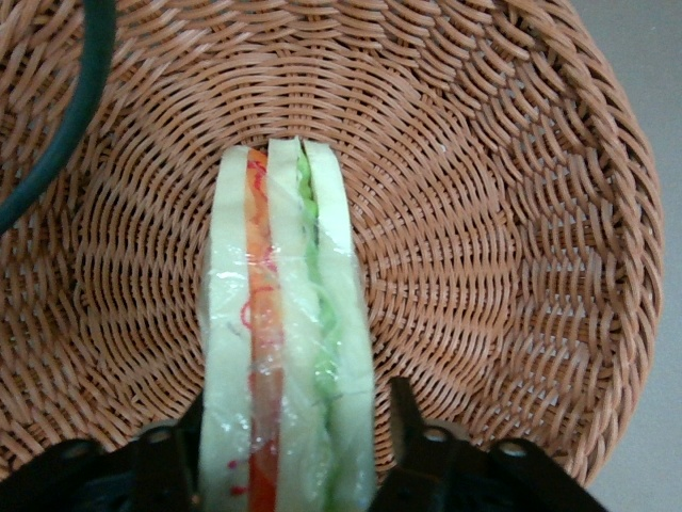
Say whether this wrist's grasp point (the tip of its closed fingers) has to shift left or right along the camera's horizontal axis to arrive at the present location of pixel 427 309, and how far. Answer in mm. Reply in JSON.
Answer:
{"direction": "right", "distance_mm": 53}

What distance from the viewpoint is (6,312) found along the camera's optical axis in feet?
0.582

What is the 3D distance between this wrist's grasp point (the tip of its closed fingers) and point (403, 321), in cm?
6.0

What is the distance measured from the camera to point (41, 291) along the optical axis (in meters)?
0.188

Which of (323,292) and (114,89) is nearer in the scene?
(323,292)

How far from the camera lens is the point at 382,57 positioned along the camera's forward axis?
18.8 cm

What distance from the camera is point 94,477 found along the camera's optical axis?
0.103 metres

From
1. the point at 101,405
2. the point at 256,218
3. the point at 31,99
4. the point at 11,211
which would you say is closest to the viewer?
the point at 11,211

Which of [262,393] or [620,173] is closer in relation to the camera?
[262,393]

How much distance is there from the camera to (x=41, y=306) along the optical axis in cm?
18.8

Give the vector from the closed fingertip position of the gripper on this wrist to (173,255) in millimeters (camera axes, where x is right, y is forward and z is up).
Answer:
(-69, 33, 55)

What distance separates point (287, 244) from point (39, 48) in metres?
0.121

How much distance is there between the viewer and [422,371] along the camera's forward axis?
0.671 feet

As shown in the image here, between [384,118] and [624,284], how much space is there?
0.121 m

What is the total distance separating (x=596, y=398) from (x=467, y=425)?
0.061 meters

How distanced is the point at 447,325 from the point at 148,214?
0.497 ft

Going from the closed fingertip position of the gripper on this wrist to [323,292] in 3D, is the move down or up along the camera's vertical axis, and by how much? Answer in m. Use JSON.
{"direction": "up", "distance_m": 0.043}

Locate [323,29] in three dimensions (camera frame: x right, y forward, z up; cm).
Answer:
(-0.9, 17.8, 10.1)

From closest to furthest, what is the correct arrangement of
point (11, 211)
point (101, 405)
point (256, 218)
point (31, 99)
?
point (11, 211)
point (256, 218)
point (31, 99)
point (101, 405)

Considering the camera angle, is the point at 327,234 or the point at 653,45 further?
the point at 653,45

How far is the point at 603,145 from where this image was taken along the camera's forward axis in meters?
0.154

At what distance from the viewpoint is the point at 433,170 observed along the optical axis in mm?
192

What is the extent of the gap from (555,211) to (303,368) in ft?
0.435

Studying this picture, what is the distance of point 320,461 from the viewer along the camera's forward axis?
0.365ft

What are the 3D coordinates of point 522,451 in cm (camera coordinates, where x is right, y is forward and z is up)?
(4.4, 10.2, -4.7)

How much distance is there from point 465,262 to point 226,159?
0.117 metres

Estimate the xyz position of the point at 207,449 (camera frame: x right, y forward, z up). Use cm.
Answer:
(-3.6, 10.7, -4.9)
